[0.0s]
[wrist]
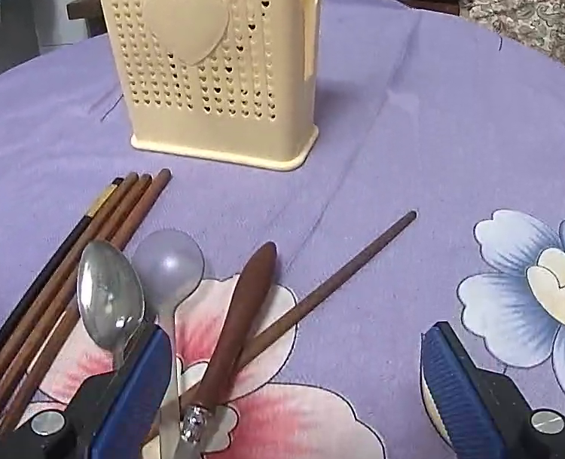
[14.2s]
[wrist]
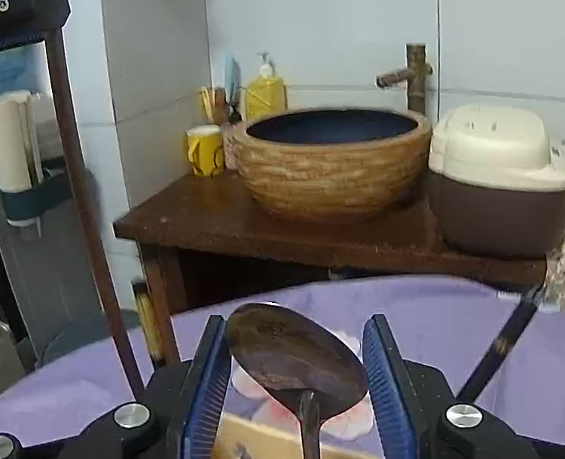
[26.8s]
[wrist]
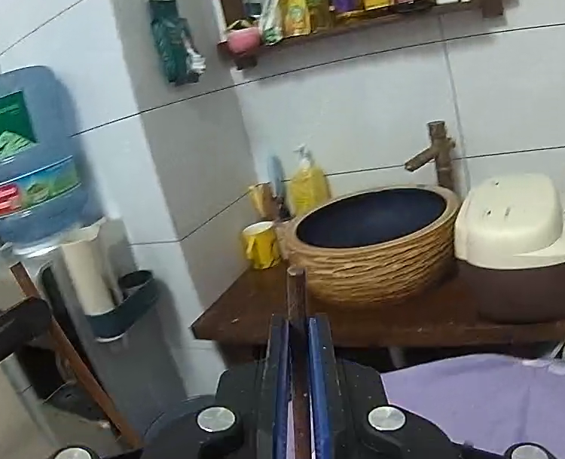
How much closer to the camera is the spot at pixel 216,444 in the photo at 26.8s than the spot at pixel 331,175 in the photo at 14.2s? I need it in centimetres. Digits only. 65.4
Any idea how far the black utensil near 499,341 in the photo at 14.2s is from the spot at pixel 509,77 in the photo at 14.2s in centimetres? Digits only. 97.3
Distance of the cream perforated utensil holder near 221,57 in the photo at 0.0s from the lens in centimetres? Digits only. 26.1
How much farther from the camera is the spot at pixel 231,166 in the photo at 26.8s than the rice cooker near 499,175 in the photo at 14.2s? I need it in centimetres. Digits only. 67.3
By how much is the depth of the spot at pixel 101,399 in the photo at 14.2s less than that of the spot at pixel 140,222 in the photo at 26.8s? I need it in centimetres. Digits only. 63.2
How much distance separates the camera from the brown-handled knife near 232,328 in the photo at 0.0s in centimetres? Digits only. 19.6
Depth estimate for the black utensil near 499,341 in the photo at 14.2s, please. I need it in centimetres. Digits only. 16.7
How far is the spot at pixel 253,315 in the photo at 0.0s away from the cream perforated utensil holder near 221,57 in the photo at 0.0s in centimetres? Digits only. 15.4
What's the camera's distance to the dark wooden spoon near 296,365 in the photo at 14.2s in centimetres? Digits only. 11.3
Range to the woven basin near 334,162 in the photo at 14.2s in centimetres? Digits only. 71.9
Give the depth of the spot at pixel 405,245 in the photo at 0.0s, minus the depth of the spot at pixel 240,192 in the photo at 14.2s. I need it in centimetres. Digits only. -72.9
